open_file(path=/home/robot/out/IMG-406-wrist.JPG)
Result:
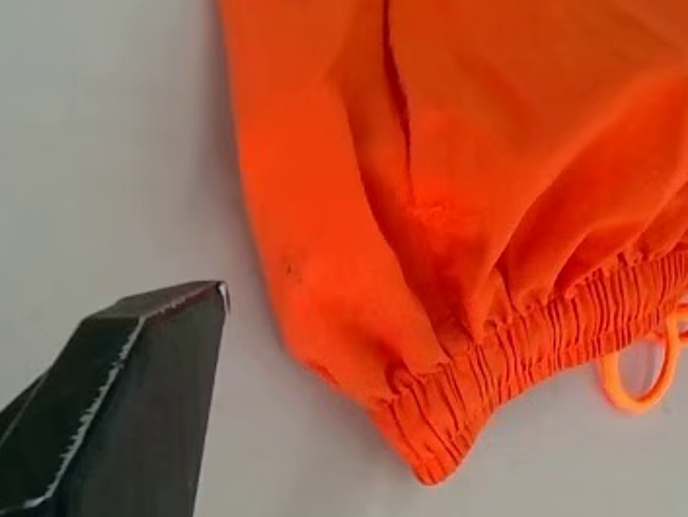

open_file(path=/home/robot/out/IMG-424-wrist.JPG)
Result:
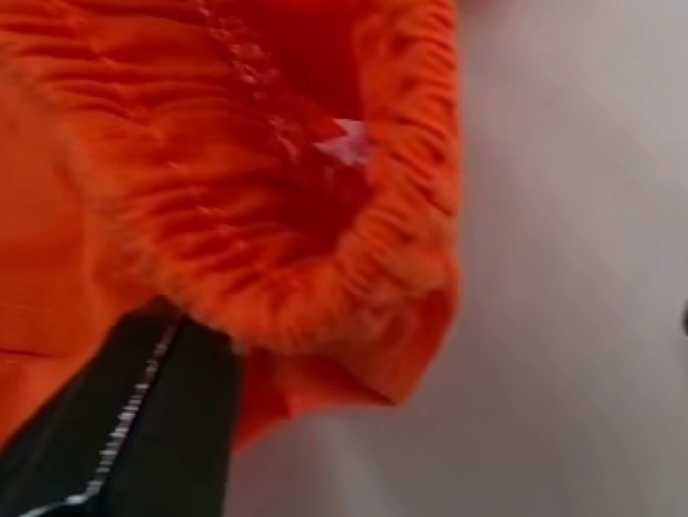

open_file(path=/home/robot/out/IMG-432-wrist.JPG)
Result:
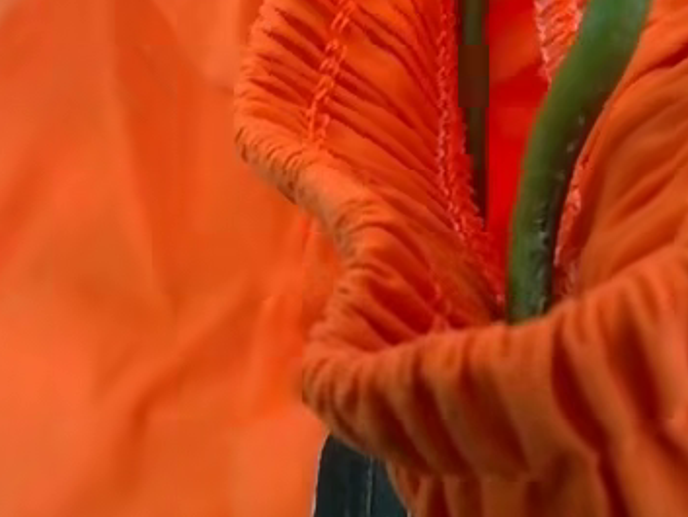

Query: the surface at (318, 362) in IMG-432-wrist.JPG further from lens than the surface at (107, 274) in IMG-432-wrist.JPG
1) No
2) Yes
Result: 1
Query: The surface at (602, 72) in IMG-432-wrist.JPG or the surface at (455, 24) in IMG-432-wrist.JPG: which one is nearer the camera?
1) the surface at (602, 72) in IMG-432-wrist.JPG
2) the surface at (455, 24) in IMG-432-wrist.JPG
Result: 1
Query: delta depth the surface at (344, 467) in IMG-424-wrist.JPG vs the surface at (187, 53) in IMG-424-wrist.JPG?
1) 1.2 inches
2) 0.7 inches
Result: 1
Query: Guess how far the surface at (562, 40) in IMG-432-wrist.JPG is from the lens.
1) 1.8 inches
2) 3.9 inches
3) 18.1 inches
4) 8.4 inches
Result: 2
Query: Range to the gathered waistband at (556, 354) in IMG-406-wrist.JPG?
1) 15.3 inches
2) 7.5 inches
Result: 2
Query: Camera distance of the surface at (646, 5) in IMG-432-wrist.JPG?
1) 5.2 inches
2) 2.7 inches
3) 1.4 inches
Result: 2
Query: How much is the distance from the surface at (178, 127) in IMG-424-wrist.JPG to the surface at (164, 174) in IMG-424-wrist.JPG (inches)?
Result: 0.3 inches
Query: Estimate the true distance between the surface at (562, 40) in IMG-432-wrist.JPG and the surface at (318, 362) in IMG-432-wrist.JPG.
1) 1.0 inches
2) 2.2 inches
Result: 2
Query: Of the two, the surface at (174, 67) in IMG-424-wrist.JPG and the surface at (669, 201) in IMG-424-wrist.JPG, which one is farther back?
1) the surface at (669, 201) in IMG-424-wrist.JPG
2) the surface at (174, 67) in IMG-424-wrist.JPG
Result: 1
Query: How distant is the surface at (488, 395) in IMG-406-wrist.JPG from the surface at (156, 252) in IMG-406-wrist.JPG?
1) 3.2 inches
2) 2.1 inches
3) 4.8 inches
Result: 1
